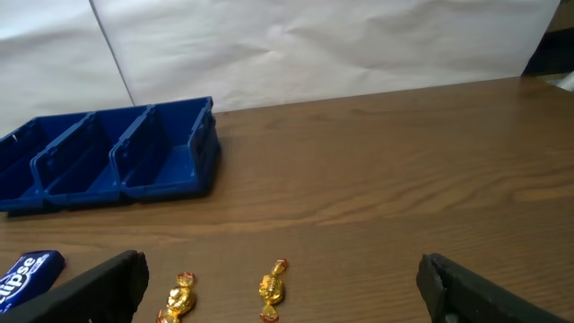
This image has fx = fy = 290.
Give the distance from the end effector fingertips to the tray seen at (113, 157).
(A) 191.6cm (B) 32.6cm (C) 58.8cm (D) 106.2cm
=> (B)
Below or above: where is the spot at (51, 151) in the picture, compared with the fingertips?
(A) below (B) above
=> (B)
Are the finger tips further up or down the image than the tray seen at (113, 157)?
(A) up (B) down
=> (B)
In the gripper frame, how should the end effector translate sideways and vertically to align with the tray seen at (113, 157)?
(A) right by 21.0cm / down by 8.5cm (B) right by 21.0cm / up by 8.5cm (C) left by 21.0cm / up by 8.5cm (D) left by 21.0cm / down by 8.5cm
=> (D)
